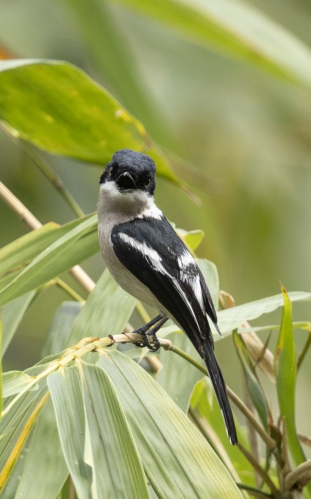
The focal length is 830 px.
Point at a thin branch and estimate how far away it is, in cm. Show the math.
Location: (233, 399)
Endpoints: (173, 345), (275, 444)
Size in the image = sqrt((275 - 173)^2 + (444 - 345)^2) = 142 px
Actual size ≈ 5.6 cm
Depth = focal length * actual size / size in the image = 830 * 5.6 / 142 = 32.7 cm
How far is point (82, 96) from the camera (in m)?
0.36
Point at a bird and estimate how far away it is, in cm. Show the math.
Location: (155, 262)
Endpoints: (109, 162), (237, 440)
Size in the image = sqrt((237 - 109)^2 + (440 - 162)^2) = 306 px
Actual size ≈ 13.2 cm
Depth = focal length * actual size / size in the image = 830 * 13.2 / 306 = 35.8 cm
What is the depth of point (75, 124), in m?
0.38
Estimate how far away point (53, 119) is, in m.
0.38
